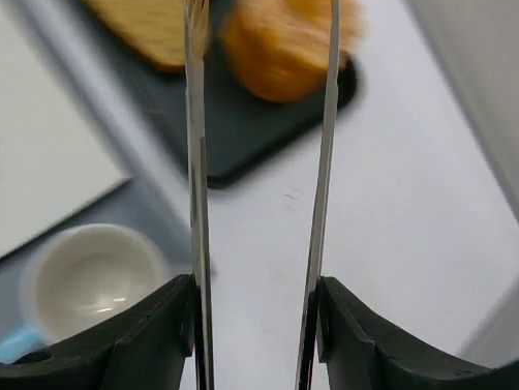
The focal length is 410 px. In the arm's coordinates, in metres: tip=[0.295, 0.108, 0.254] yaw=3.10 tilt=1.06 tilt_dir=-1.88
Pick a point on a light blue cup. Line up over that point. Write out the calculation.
Light blue cup: pixel (93, 271)
Spot straight below the gripper: (153, 284)
Gap right in the picture ≈ -0.052 m
Gap up in the picture ≈ 0.009 m
Picture right, in the arm's axes = (cos(yaw), sin(yaw)) = (cos(3.10), sin(3.10)) = (-0.999, 0.042)
Picture up, in the arm's axes = (-sin(yaw), cos(yaw)) = (-0.042, -0.999)
Move = gap right · picture right + gap up · picture up = -0.052 · (-0.999, 0.042) + 0.009 · (-0.042, -0.999) = (0.052, -0.011) m
New position = tip + move = (0.295, 0.108) + (0.052, -0.011) = (0.347, 0.097) m
Length of the move = √(0.052² + (-0.011)²) = 0.053 m
Lined up already (within 0.02 m)? 0.053 ≥ 0.02, so no
